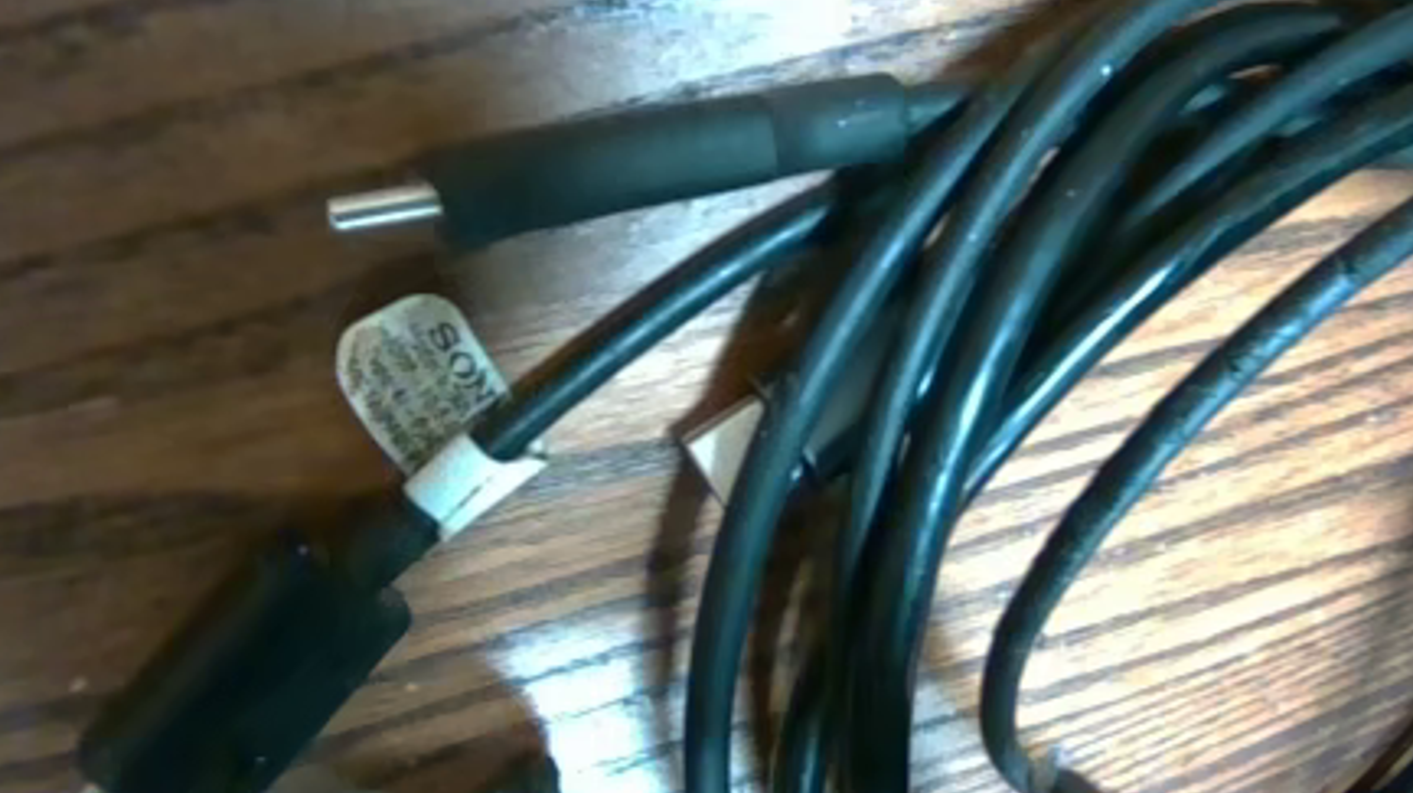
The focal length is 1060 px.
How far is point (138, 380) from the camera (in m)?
0.073
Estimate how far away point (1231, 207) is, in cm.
8.8
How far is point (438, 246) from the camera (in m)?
0.077
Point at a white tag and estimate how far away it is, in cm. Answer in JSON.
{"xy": [419, 376], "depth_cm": 8.0}
